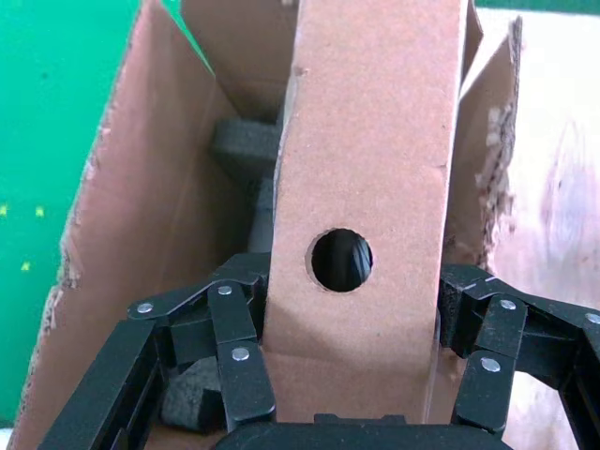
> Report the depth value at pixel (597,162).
0.491 meters
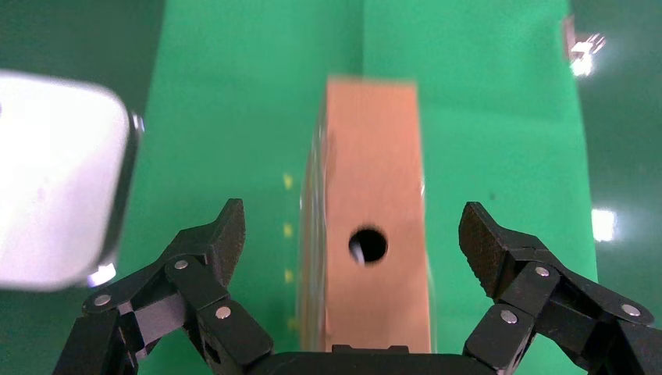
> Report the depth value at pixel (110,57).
0.461 meters
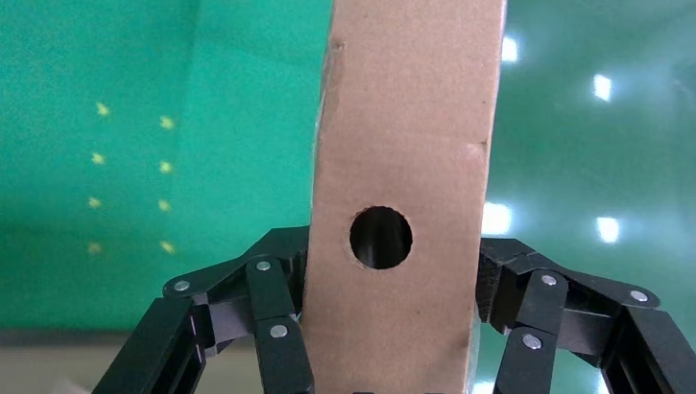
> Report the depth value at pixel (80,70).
0.514 meters
